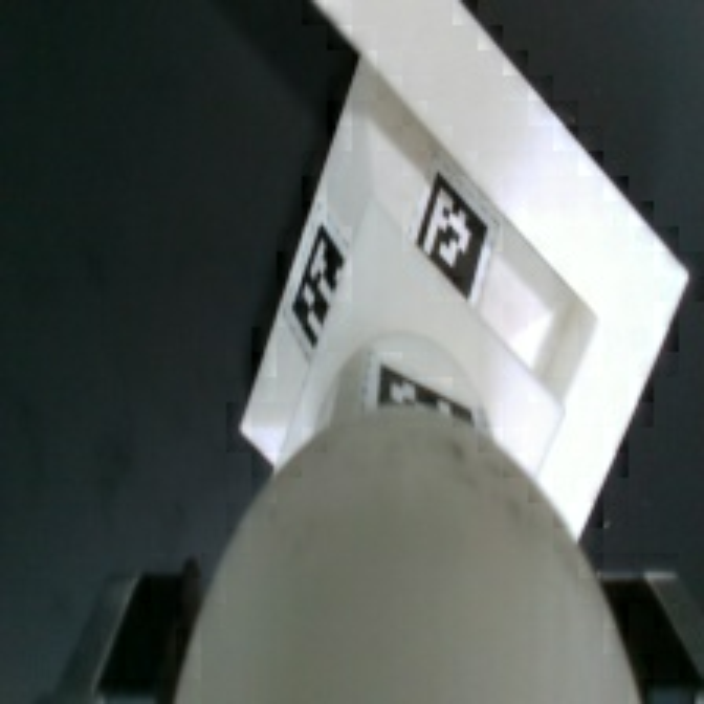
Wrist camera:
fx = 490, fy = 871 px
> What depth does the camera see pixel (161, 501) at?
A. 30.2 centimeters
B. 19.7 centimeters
B
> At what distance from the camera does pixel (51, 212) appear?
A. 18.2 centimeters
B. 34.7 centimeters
A
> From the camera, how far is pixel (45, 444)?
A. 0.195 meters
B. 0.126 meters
A
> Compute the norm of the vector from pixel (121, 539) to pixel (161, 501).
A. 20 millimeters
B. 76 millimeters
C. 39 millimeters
A
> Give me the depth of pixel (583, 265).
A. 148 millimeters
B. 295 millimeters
A
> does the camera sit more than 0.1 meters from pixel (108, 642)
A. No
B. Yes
A
